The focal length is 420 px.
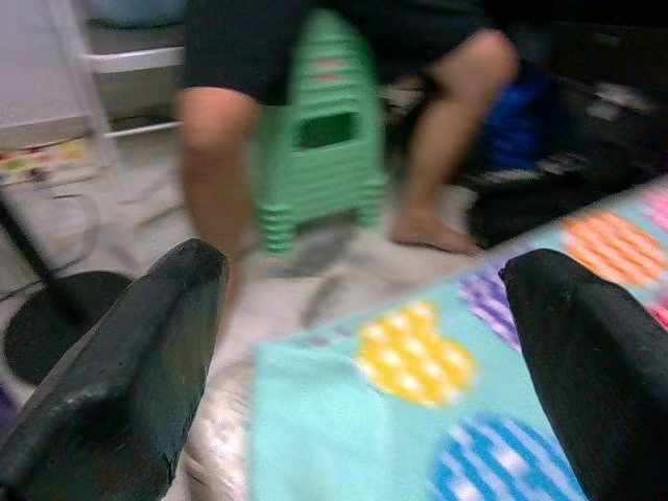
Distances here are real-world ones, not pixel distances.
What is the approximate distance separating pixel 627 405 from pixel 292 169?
0.88 metres

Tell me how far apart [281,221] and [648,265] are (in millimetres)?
689

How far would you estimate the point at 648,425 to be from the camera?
0.06 metres

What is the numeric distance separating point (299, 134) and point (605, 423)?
34.17 inches

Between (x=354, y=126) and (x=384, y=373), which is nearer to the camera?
(x=384, y=373)

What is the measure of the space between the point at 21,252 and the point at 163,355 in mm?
872

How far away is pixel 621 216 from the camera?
1.953 ft

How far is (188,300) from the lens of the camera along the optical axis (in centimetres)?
7.4

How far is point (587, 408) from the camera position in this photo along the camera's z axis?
0.07 metres

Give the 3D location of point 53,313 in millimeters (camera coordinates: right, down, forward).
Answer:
(-609, 146, 922)

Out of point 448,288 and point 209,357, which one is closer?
point 209,357

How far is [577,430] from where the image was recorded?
0.245ft

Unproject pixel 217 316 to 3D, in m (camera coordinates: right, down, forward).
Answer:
(-0.027, 0.016, 0.098)

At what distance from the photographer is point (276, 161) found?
0.88 m

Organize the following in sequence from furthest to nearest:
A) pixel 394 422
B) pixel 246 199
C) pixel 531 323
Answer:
pixel 246 199, pixel 394 422, pixel 531 323

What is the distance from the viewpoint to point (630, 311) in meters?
0.07

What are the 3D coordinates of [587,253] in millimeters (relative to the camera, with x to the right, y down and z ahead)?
(319, 9, 539)

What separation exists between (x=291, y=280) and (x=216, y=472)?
2.376 ft

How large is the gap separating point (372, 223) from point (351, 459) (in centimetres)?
83.3

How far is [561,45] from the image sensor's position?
3.171 ft

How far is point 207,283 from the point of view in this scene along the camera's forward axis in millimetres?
86

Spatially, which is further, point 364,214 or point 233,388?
point 364,214

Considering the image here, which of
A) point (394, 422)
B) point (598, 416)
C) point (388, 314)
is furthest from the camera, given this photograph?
point (388, 314)
